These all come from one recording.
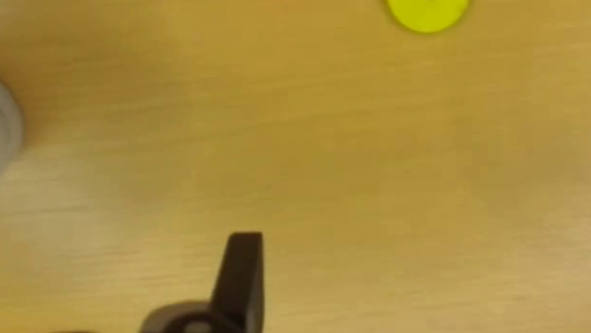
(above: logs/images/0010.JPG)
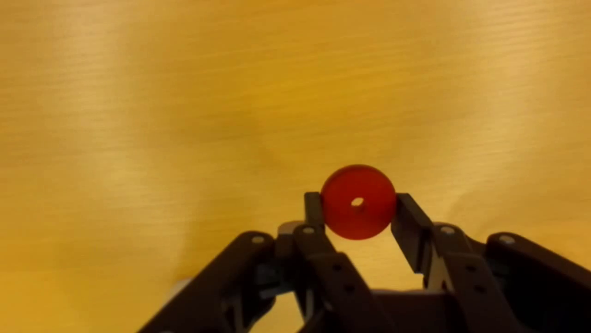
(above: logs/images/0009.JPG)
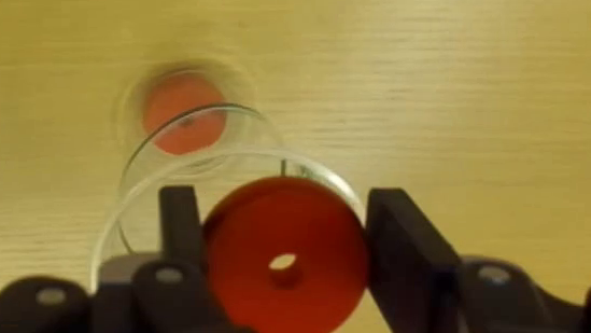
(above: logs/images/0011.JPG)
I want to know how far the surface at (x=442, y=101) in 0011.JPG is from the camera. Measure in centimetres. 38.8
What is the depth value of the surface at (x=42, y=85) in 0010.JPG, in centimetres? 34.3
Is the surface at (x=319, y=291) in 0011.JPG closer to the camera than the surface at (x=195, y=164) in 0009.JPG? Yes
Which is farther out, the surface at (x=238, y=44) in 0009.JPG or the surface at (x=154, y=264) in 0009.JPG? surface at (x=154, y=264) in 0009.JPG
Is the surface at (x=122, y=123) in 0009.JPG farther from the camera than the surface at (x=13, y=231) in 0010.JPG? No
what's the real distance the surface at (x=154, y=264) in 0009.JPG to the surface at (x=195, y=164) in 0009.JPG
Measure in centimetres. 11.5
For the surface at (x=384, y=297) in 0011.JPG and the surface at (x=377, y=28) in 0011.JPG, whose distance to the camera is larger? surface at (x=377, y=28) in 0011.JPG
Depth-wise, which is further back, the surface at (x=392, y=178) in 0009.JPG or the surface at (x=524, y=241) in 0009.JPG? surface at (x=392, y=178) in 0009.JPG
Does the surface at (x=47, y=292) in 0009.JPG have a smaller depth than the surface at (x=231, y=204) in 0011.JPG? No
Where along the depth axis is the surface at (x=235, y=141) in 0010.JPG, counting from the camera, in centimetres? 34.7
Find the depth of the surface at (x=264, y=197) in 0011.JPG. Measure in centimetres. 16.1
